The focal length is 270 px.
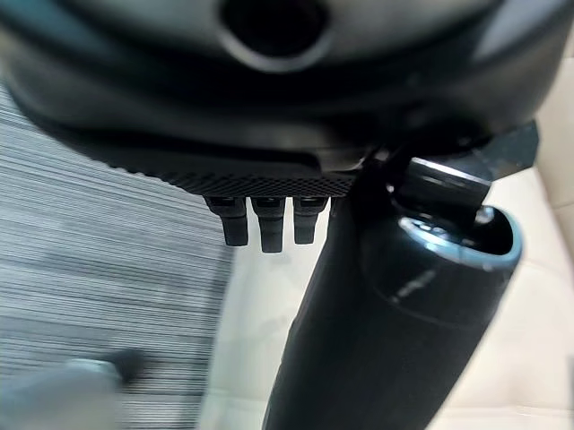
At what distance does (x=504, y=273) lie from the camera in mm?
63

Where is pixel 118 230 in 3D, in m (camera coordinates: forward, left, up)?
(0.597, 0.397, -0.012)

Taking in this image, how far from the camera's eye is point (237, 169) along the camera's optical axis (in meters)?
0.070

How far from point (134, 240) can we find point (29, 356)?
26.7cm

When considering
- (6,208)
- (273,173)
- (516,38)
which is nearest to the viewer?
(516,38)

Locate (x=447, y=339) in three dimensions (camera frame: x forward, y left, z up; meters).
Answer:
(0.069, -0.038, -0.029)

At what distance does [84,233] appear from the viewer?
0.573 meters

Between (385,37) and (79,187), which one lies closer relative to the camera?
(385,37)

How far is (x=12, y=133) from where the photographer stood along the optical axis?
1.880 feet

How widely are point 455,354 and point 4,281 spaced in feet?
2.433

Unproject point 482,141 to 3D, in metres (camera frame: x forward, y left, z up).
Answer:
(0.061, -0.041, 0.019)

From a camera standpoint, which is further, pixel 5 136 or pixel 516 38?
pixel 5 136

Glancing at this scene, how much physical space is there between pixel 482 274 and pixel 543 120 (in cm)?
57.8

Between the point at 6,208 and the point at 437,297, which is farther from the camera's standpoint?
the point at 6,208

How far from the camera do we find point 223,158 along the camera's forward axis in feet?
0.211

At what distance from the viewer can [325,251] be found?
0.270ft

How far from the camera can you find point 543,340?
299 mm

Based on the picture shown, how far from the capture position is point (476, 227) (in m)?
0.066

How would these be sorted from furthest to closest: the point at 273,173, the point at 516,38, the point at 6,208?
the point at 6,208, the point at 273,173, the point at 516,38

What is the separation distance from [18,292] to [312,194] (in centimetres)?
69.5

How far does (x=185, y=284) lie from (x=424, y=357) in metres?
0.627

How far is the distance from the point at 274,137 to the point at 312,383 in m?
0.075

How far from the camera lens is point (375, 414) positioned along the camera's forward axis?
83 mm
